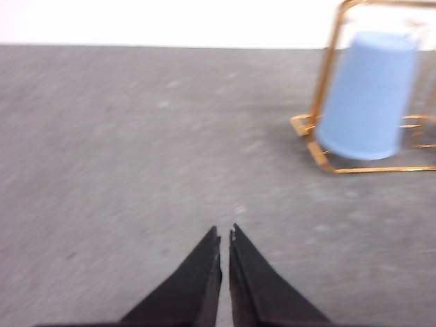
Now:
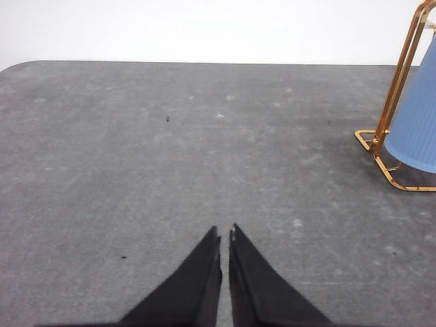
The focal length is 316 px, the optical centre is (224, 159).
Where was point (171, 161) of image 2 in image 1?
[116, 154]
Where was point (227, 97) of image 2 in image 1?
[170, 84]
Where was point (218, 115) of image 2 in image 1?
[162, 103]
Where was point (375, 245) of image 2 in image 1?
[308, 224]
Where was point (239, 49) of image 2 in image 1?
[181, 33]
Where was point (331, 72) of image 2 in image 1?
[270, 58]
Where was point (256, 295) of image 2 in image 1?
on the gripper
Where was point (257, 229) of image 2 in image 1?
[203, 217]
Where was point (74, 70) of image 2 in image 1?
[1, 55]
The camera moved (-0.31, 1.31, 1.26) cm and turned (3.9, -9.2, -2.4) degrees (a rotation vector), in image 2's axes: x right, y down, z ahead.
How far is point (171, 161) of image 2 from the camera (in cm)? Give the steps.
Same point in image 1: (116, 154)
Lens distortion: small
Corrected for the turn = (116, 154) rotated by (-3.9, 9.2, 2.4) degrees = (170, 172)
Disparity in y = 172 − 161 = 11 px
Pixels from centre = 172 − 159 = 13 px
Depth = (focal length × move down − pixels from centre × move ahead) / disparity = (316 × 1.31 − 13 × 1.26) / 11 = (413.96 − 16.38) / 11 = 397.58 / 11 = 36.1 cm
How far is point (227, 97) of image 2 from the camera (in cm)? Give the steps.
Same point in image 1: (170, 84)
Lens distortion: small
Corrected for the turn = (170, 84) rotated by (-3.9, 9.2, 2.4) degrees = (224, 106)
Disparity in y = 106 − 97 = 9 px, too small to triangulate
Depth ≈ 53.4 cm
